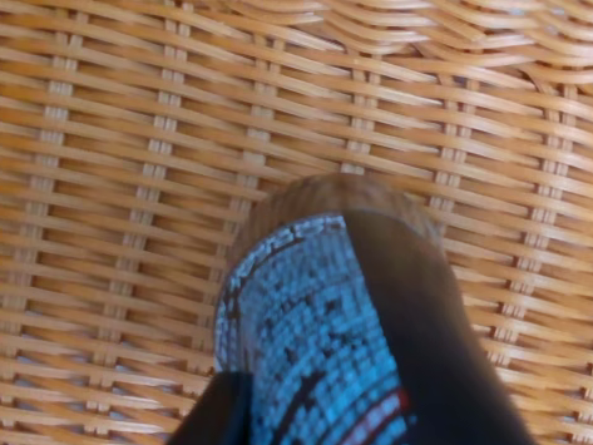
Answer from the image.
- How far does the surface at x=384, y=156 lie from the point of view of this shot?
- 17.4 centimetres.
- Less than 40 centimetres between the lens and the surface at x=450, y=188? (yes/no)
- Yes.
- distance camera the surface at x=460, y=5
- 16.4 centimetres.
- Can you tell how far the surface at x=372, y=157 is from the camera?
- 17.3 centimetres.
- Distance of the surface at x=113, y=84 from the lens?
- 17.7 centimetres.
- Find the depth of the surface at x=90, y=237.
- 17.7 centimetres.
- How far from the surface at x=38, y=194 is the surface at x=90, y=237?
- 1.5 centimetres.
